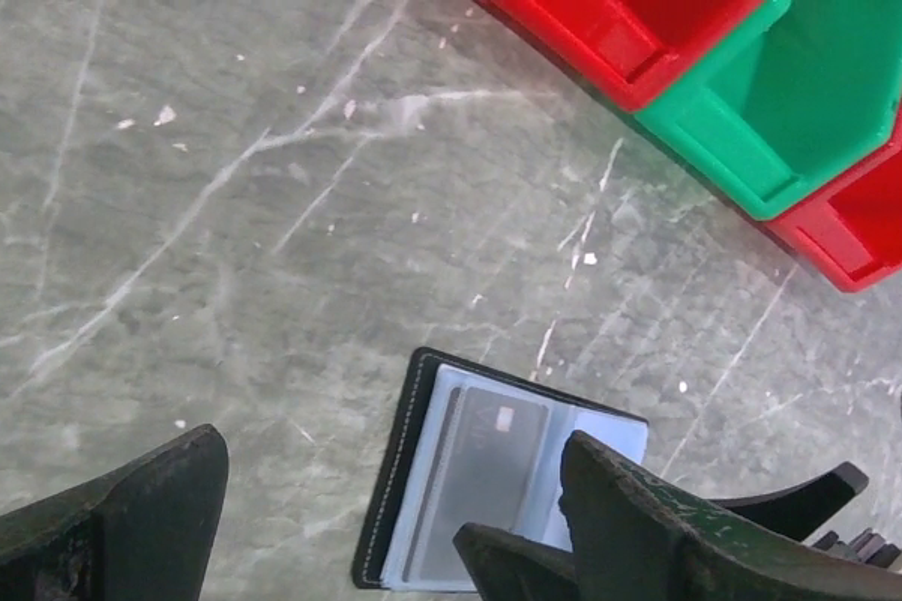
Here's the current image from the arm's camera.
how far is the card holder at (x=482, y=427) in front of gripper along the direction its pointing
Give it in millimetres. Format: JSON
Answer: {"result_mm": 86}
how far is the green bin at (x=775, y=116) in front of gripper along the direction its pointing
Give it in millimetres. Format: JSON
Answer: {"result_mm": 255}
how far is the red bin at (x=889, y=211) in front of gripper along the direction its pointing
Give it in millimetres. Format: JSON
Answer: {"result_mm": 258}
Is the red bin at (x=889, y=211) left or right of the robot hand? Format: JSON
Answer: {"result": "right"}
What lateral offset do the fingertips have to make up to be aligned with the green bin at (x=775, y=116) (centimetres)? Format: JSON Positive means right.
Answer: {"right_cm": 20.4}
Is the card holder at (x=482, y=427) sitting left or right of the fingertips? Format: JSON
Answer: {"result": "right"}
